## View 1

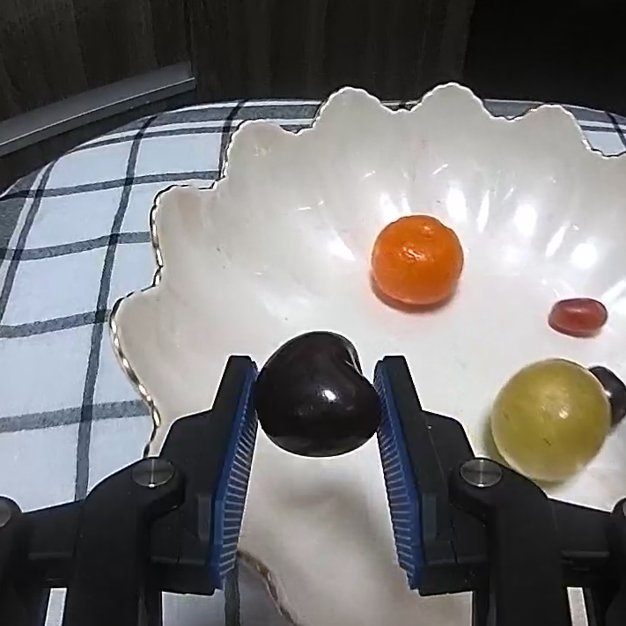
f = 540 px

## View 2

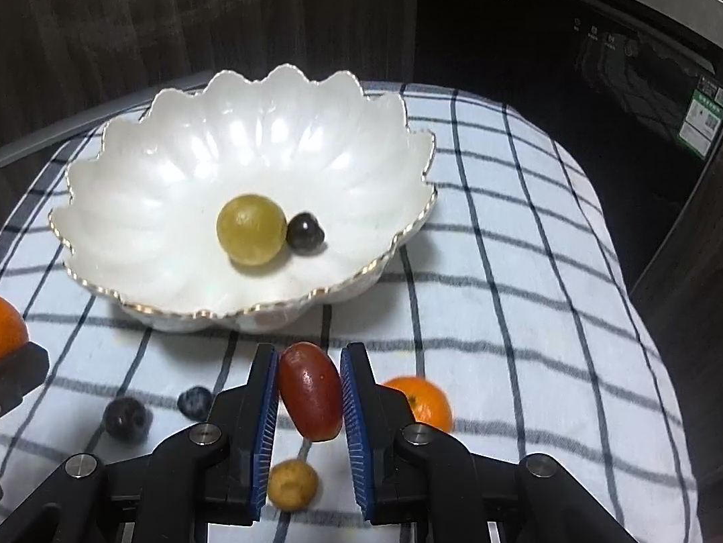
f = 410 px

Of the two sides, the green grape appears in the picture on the left.
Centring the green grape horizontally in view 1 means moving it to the left.
